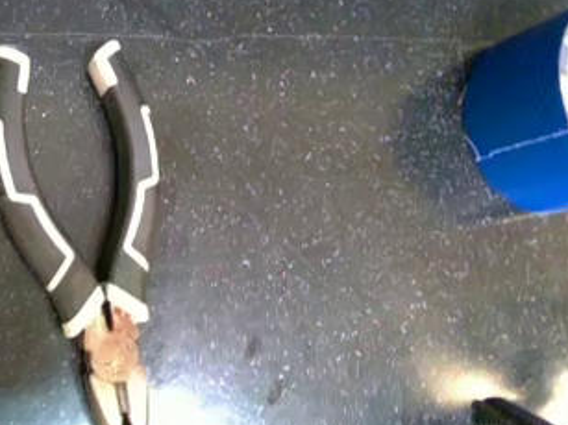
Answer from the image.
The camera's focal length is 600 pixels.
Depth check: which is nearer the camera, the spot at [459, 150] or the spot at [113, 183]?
spot at [113, 183]
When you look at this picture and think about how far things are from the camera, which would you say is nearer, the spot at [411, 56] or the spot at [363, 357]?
spot at [363, 357]
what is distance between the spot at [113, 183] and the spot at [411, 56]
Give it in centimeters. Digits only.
15.5
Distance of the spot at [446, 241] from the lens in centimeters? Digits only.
28.2
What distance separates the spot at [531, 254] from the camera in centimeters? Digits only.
30.7
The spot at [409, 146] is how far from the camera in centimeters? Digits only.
28.1
